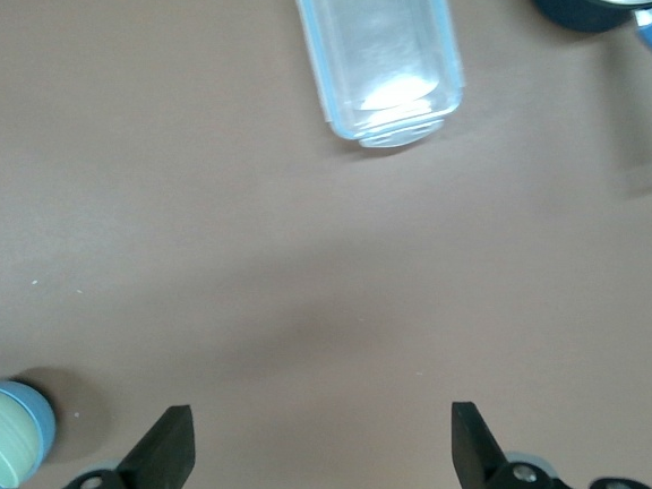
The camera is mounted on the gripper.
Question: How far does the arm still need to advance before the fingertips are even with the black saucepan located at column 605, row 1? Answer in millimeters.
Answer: About 256 millimeters.

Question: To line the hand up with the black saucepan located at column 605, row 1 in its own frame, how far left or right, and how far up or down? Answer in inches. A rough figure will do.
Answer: Right by 9 inches, then up by 10 inches.

